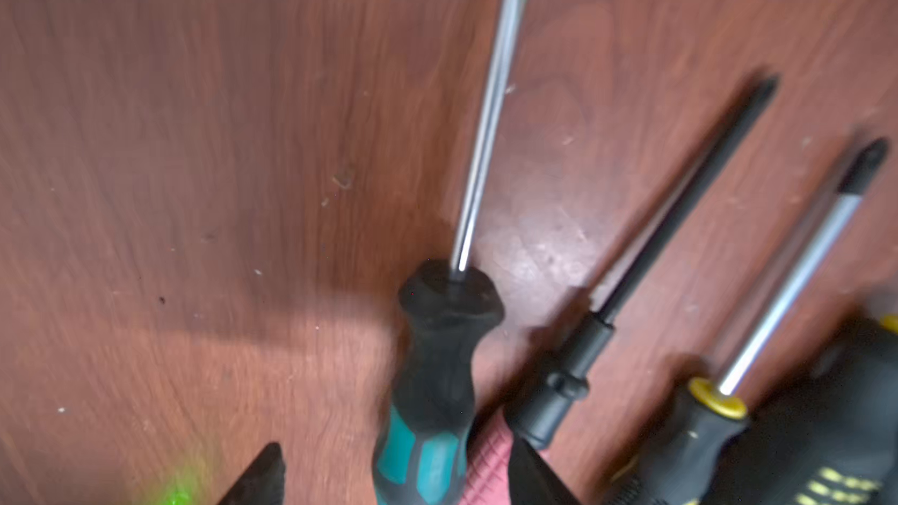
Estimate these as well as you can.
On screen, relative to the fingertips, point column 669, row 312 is higher.
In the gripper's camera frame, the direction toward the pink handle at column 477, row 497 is down.
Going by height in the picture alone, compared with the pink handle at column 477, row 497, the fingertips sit higher.
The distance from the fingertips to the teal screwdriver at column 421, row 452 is 0.8 cm.
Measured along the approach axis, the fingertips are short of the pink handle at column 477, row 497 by 1.1 cm.
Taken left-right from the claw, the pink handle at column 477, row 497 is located 2.6 cm right.
